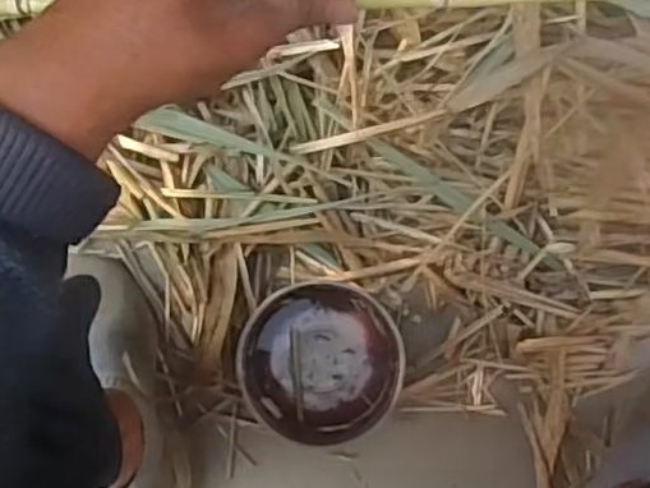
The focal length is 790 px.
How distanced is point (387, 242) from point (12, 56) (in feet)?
1.85

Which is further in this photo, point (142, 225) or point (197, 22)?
point (142, 225)

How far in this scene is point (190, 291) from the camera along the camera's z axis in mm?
829

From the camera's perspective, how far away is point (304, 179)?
0.79 metres

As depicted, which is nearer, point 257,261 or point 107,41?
point 107,41

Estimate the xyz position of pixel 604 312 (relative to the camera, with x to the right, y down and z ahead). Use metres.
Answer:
(0.284, 0.070, 0.803)

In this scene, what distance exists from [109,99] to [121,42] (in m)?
0.02

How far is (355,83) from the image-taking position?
75.9cm

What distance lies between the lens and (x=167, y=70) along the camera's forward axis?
290mm

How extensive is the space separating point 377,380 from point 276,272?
0.518 feet

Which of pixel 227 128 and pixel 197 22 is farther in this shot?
pixel 227 128

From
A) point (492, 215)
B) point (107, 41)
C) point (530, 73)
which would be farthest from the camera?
point (492, 215)

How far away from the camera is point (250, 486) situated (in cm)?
83.3

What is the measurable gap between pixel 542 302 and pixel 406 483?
0.789 feet

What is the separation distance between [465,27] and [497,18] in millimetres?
33

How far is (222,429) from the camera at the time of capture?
2.757 ft

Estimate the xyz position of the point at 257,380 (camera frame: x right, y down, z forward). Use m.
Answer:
(-0.070, 0.141, 0.815)

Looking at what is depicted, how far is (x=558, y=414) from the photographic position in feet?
2.66

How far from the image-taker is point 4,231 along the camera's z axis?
0.27 metres

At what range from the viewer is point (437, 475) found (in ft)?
2.77

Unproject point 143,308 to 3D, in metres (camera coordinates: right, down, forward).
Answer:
(-0.190, 0.068, 0.825)

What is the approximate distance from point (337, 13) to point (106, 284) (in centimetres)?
53.3

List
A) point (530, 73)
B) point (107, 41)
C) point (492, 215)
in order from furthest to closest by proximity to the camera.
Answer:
point (492, 215), point (530, 73), point (107, 41)
